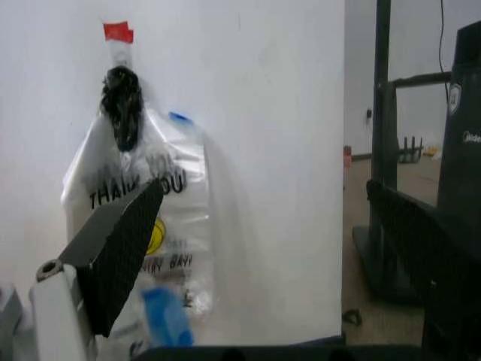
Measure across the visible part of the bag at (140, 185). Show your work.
Real size ≈ 27.5 cm
Opposite edges: (63, 190), (207, 182)
Size in pixels = √((207 - 63)² + (190 - 182)²) = 144 px
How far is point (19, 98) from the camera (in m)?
0.514
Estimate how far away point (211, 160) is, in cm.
57.8
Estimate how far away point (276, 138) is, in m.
0.589
